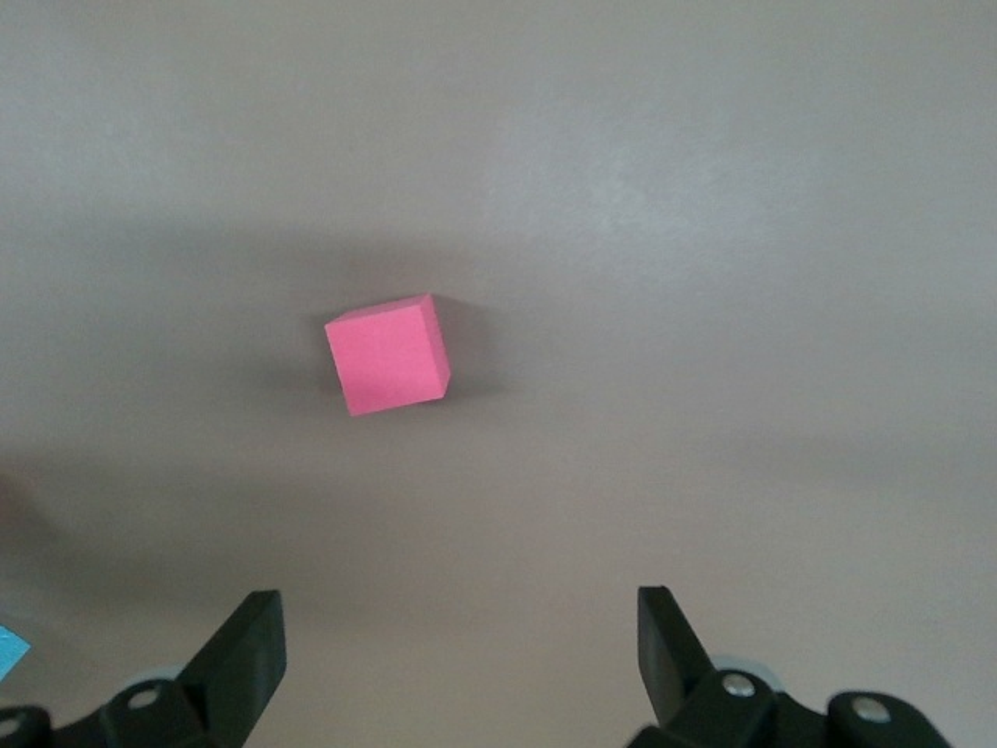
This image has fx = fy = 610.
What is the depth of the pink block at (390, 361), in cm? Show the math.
Actual size ≈ 6.2 cm
Endpoints: (377, 306), (401, 406)
Size in pixels = sqrt((401 - 377)^2 + (406 - 306)^2) = 103 px
Distance from the camera = focal length * actual size / size in pixels = 610 * 6.2 / 103 = 36.7 cm
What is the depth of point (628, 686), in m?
0.494
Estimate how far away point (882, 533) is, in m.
0.459
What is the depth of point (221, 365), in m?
0.428
